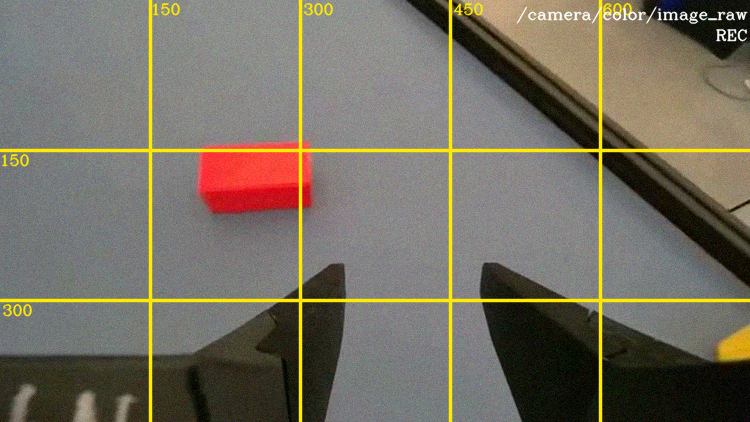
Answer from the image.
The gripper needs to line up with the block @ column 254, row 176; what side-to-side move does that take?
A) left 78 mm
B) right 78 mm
A)
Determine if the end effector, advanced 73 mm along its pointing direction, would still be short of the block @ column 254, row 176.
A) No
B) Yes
B)
